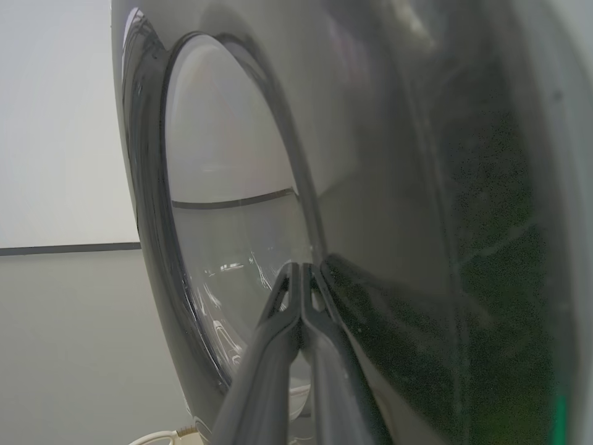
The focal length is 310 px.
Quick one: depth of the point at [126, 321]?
Somewhere near 83.3 cm.
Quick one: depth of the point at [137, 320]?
Somewhere near 83.4 cm.
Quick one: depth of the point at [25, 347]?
Somewhere near 73.1 cm.
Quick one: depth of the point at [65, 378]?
Somewhere near 64.4 cm.
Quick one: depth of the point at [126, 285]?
Somewhere near 99.6 cm.
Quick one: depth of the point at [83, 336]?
Somewhere near 77.6 cm.
